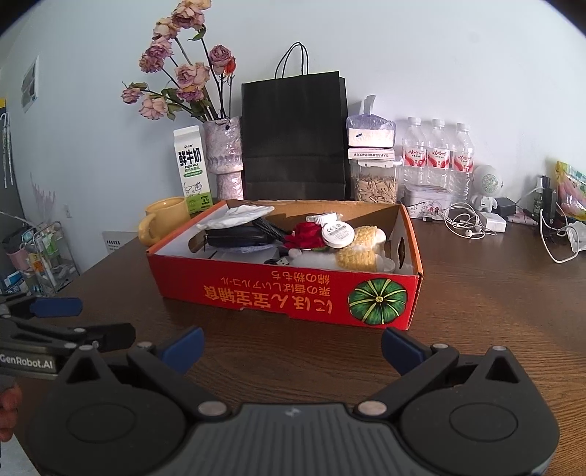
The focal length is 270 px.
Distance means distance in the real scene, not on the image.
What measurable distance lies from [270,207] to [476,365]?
0.360 metres

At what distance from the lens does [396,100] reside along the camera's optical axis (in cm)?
55.4

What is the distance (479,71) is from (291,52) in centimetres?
49.5

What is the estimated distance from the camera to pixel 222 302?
0.320m

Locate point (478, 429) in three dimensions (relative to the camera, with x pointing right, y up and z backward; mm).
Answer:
(40, -36, -41)

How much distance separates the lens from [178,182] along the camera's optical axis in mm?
884

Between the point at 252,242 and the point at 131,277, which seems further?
the point at 131,277

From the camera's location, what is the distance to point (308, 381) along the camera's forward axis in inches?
8.99

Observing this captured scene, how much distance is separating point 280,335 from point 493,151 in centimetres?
69.0

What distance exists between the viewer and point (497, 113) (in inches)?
18.47

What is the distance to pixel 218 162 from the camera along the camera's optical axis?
0.659 m

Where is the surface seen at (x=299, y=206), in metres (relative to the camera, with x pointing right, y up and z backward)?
(0.010, 0.101, -0.472)

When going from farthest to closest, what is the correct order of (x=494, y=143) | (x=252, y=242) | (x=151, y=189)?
(x=151, y=189) → (x=494, y=143) → (x=252, y=242)

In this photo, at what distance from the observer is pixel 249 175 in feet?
2.194

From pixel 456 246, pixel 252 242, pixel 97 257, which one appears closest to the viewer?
pixel 252 242

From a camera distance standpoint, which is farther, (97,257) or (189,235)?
(97,257)

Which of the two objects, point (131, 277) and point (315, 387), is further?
point (131, 277)

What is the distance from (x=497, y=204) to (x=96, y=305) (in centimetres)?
88.1

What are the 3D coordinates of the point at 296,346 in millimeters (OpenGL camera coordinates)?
(3, -83, -268)

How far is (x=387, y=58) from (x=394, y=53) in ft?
0.079

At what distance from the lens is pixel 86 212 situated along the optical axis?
1.160 m

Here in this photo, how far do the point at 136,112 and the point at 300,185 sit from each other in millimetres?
744

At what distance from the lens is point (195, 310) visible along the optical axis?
0.328m
